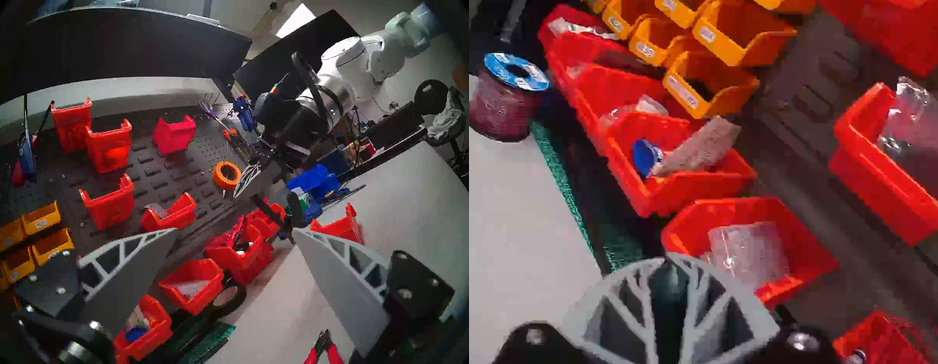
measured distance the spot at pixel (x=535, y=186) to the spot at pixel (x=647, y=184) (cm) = 17
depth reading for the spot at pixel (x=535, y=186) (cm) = 45
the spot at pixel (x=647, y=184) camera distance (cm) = 39
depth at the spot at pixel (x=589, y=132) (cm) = 44
